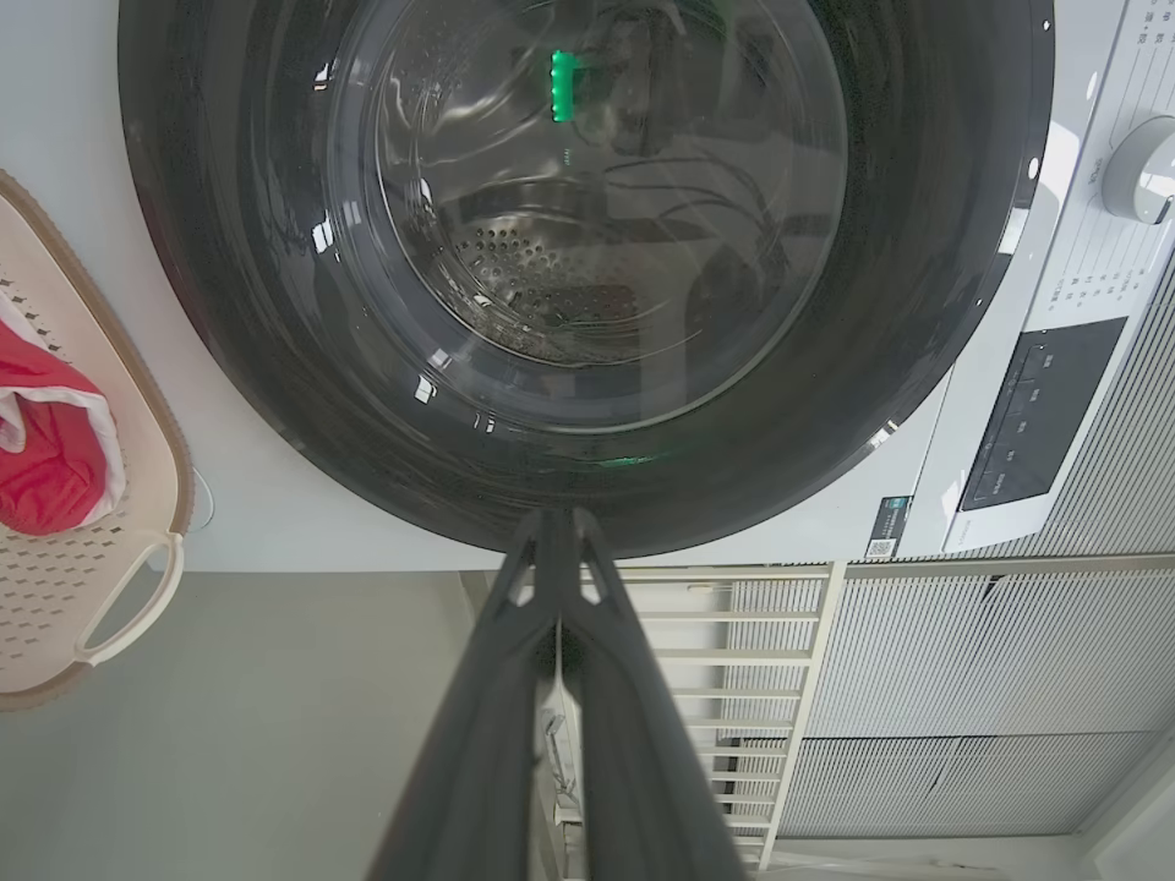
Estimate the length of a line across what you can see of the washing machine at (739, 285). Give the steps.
Actual span ≈ 61.3 cm
Endpoints: (170, 285), (1154, 285)
Span in the image = 1154 - 170 = 984 px
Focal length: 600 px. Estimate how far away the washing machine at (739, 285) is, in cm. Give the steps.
Depth = focal length * actual span / span in the image = 600 * 61.3 / 984 = 37.4 cm
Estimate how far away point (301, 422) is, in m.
0.40
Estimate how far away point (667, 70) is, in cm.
32.6
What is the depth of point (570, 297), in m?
0.41
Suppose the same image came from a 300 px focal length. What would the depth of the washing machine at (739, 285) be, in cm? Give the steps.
Depth = focal length * actual span / span in the image = 300 * 61.3 / 984 = 18.7 cm
